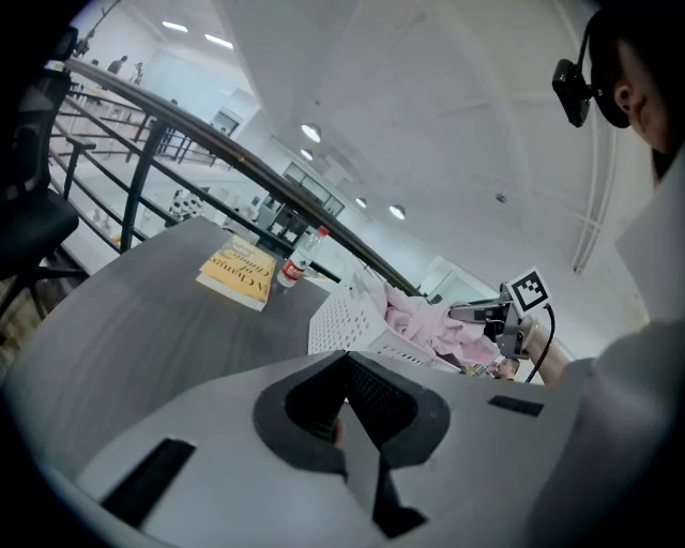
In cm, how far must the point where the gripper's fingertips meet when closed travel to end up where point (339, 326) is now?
19.8

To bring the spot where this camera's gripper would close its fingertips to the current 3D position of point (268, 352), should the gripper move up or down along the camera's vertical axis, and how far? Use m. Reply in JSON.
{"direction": "down", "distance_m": 0.103}

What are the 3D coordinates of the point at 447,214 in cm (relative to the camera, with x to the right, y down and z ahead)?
(276.3, -157.1, 377.6)

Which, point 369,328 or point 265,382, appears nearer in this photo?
point 265,382

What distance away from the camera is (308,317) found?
471mm

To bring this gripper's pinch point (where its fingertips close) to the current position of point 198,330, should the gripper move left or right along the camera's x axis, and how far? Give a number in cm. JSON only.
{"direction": "left", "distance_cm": 25.2}

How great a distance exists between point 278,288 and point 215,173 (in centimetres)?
487.3

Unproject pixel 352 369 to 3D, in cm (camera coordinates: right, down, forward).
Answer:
(0.5, 6.4, 9.7)

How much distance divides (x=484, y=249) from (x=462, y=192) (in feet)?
5.024

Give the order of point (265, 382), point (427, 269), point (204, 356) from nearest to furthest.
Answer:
point (265, 382), point (204, 356), point (427, 269)

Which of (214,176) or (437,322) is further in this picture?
(214,176)

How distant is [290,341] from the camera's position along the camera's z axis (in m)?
0.346

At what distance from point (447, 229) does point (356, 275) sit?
15.866 feet

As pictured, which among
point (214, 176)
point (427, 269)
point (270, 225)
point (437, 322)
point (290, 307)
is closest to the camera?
point (437, 322)

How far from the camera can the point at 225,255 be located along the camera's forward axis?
35.6 cm

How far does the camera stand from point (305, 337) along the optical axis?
1.285ft

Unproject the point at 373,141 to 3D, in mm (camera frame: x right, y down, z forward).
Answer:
(726, -3374, 3456)

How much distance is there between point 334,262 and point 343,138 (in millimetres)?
4686

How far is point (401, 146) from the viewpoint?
305.7 cm

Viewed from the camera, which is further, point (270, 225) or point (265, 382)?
point (270, 225)

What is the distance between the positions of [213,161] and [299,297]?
4897 millimetres

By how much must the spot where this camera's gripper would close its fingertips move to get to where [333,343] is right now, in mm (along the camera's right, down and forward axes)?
(-29, 78, 179)

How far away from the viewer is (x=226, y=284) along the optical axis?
0.301 meters

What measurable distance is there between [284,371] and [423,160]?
4.331 metres

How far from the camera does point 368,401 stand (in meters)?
0.080

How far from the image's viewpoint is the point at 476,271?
3.300m

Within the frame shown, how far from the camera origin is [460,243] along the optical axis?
381.8 cm
